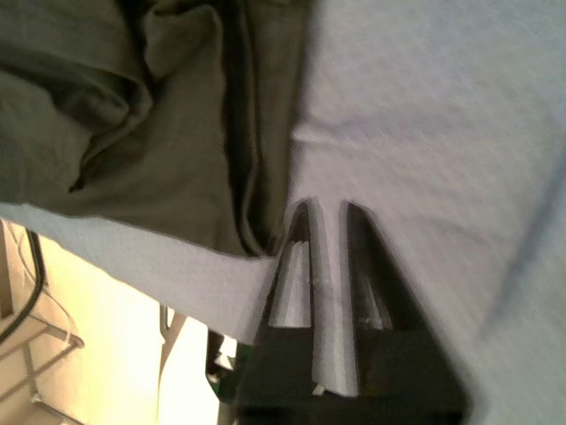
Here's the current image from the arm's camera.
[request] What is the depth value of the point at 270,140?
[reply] 19.9 cm
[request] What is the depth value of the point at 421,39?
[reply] 15.9 cm
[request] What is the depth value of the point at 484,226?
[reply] 17.6 cm
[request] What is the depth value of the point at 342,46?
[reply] 17.2 cm
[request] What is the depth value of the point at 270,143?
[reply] 19.9 cm
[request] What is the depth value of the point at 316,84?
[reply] 18.2 cm
